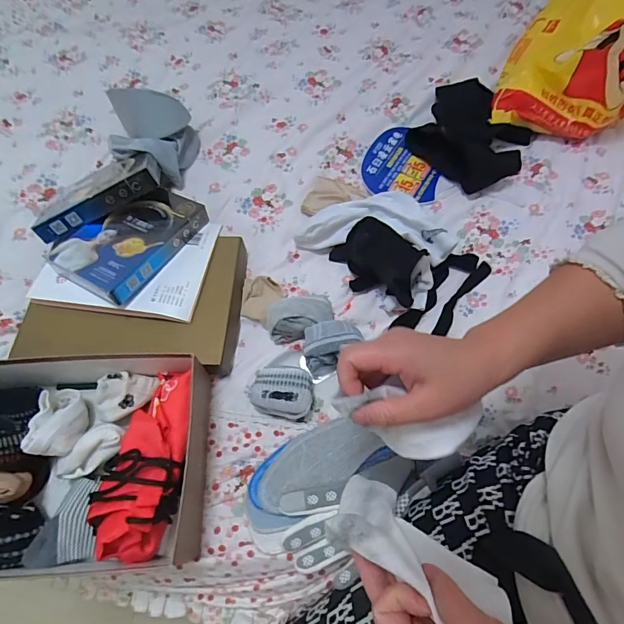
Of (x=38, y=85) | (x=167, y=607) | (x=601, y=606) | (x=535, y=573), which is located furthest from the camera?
(x=38, y=85)

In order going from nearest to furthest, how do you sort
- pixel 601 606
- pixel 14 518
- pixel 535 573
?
pixel 601 606 < pixel 535 573 < pixel 14 518

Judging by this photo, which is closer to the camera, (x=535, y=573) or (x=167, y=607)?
(x=535, y=573)

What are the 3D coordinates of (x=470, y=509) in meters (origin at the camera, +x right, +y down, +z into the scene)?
(0.163, 0.203, 0.425)

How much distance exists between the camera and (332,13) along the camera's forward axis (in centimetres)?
93.7

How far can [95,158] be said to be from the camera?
74.0 cm

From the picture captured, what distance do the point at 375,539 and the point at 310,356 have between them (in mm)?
281

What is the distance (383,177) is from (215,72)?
42.4cm

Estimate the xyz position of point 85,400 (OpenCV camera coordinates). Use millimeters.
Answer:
(-302, 118, 552)

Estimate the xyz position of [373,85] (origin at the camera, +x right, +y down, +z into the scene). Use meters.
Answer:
(0.120, -0.440, 0.805)

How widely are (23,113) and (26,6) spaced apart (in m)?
0.44

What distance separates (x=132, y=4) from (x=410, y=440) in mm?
1216

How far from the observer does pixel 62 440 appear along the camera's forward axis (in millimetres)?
485

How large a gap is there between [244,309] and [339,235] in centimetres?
18.3

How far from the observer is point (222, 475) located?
0.51 meters

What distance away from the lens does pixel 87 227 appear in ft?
2.00

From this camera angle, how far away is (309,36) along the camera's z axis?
89.0 centimetres

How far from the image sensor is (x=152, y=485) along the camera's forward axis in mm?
431

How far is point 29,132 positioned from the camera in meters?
0.78

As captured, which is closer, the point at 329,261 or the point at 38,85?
the point at 329,261

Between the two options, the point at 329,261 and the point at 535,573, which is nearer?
the point at 535,573

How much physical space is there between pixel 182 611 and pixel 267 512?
200mm

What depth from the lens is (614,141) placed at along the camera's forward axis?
2.403ft
